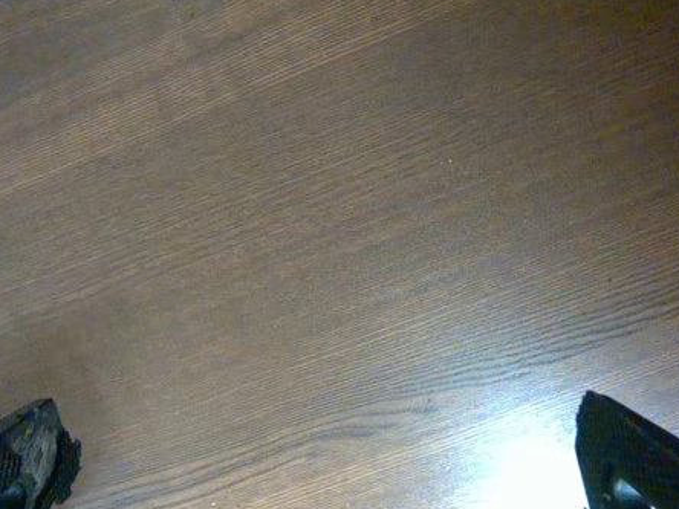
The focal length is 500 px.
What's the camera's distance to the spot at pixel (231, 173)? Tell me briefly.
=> Depth: 373 mm.
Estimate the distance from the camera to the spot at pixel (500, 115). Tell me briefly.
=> Estimated at 382 mm.
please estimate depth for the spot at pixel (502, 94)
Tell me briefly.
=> Estimated at 382 mm.
